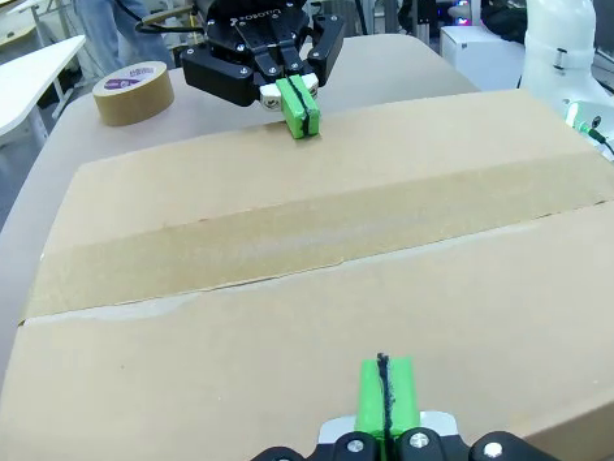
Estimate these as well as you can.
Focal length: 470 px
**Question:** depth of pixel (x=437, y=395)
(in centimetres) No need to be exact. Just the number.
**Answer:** 15

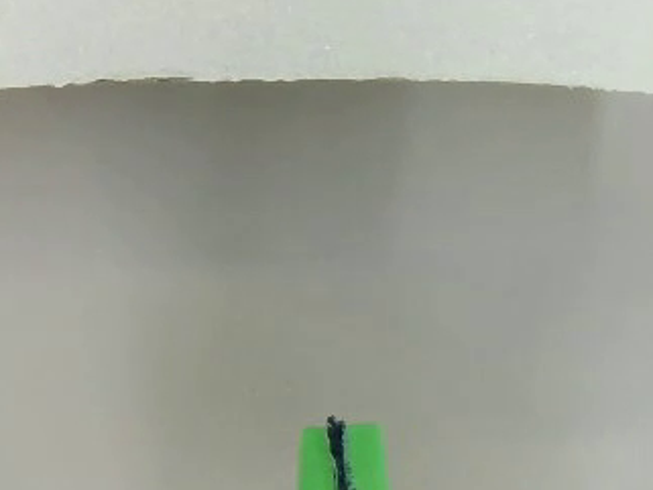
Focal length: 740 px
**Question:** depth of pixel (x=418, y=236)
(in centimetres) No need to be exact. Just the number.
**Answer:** 34

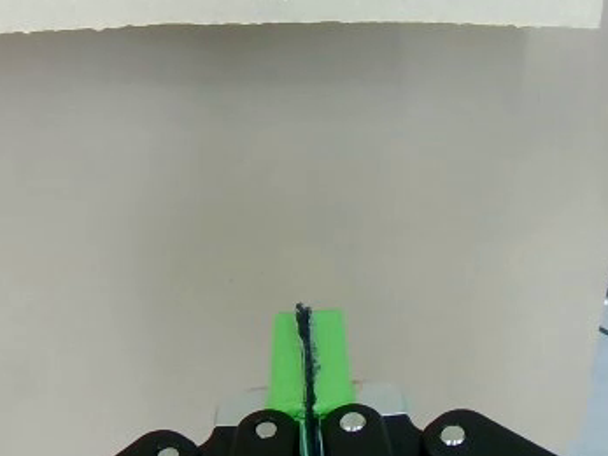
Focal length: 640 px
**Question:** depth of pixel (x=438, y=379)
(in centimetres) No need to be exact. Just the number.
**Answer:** 40

